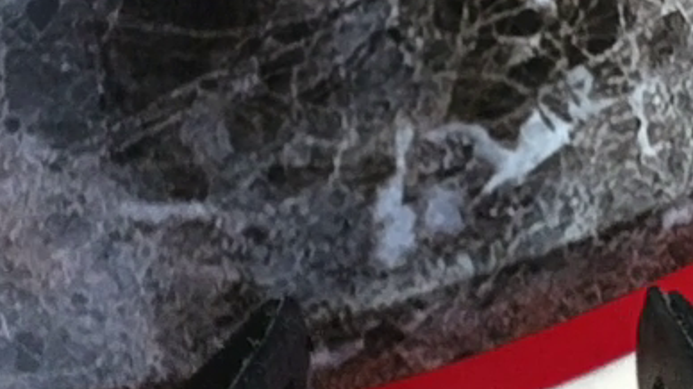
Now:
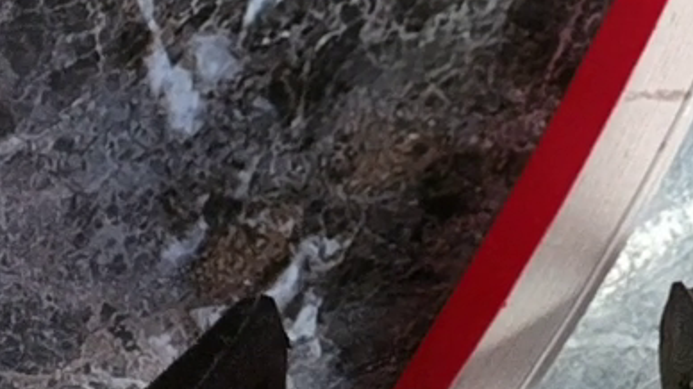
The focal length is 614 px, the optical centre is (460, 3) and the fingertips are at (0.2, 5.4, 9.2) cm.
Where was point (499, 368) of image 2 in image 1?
out of view
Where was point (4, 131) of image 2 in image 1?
[190, 195]
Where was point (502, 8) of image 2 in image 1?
[667, 240]
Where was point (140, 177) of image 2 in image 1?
[321, 288]
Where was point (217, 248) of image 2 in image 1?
[361, 366]
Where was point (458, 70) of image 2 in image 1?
[618, 278]
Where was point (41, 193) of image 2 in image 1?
[204, 267]
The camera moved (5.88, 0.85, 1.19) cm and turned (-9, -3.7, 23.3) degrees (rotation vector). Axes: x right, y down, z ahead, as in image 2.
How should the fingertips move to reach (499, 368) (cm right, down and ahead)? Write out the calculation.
Same point in image 1: out of view, so can't triangulate
Depth ≈ 9.4 cm
Right of the camera ≈ 0.7 cm
Down from the camera ≈ 6.3 cm
Offset = (right, down, depth) - fingertips = (0.7, 6.3, 9.4) - (0.2, 5.4, 9.2) = (0.5, 0.9, 0.2) cm
If I closed now, would that point be between the fingertips? yes
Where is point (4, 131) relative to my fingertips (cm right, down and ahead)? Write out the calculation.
Same point in image 1: (190, 195)
Lens distortion: too large to triangulate
Depth ≈ 9.1 cm
Right of the camera ≈ -8.5 cm
Down from the camera ≈ 2.4 cm
Offset = (right, down, depth) - fingertips = (-8.5, 2.4, 9.1) - (0.2, 5.4, 9.2) = (-8.7, -3.0, -0.1) cm
If I closed now, would that point be between the fingertips? no
